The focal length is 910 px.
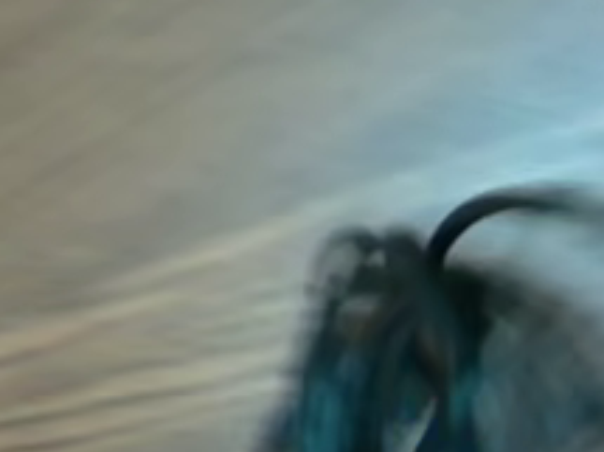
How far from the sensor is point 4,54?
1.074ft

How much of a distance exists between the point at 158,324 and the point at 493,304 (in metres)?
0.106

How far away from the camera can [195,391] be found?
0.957ft

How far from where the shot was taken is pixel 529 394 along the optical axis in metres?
0.258

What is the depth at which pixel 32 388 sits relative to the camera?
31.3 cm

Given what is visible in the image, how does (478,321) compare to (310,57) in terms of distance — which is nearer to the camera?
(478,321)

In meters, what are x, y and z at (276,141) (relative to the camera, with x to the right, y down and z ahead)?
(-0.009, -0.027, 0.288)

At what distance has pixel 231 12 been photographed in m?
0.297

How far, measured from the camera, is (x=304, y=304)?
0.281m

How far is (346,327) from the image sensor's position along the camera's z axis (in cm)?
27.2

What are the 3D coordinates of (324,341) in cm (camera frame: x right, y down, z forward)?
(0.6, 3.4, 27.6)

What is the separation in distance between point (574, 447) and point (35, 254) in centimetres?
18.4

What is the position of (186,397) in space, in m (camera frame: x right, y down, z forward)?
(-0.037, 0.054, 0.292)

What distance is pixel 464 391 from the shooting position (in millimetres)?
256

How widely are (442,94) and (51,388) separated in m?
0.163

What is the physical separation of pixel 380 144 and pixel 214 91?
59 mm

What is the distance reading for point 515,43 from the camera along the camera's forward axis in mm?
265

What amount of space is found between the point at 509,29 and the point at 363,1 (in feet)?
0.148

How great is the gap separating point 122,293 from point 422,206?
104 mm
